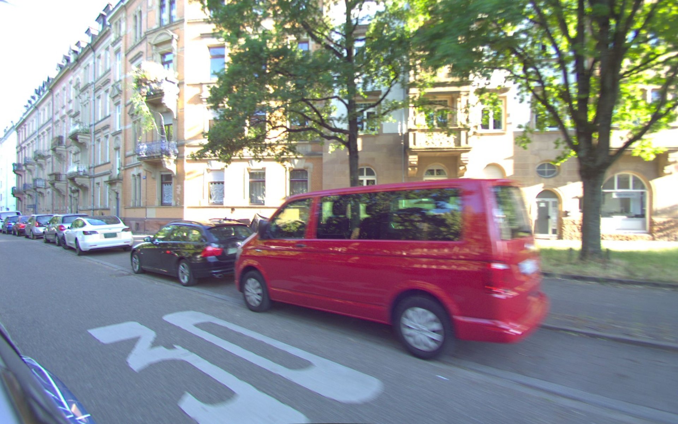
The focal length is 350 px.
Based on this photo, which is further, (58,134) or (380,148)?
(58,134)

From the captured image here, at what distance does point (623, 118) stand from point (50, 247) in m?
25.6

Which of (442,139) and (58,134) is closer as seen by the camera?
(442,139)

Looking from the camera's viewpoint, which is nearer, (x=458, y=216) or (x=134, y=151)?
(x=458, y=216)

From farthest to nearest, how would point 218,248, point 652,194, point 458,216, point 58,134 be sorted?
point 58,134, point 652,194, point 218,248, point 458,216

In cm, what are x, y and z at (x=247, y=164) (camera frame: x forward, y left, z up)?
(2076, 511, 267)

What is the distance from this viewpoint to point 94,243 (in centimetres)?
1313

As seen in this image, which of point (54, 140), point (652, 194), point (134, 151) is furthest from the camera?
point (54, 140)

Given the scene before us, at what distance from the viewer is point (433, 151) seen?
18.1 meters

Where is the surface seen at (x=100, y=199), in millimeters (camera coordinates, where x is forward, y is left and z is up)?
(29680, 19656, 948)

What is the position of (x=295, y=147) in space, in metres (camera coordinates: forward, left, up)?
(16.87, 1.82, 2.96)

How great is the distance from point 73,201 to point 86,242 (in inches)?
1095

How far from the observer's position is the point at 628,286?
675 cm

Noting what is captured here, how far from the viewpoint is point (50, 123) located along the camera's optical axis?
43124 millimetres

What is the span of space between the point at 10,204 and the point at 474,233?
282ft

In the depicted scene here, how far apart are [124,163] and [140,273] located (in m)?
19.5

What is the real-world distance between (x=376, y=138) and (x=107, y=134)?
886 inches

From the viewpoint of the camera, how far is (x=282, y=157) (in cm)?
1676

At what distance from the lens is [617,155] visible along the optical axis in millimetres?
8436

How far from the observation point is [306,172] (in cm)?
2090

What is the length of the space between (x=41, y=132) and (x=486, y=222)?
60.9 metres

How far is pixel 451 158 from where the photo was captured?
62.4 feet

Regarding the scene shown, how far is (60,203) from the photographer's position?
39.1 m
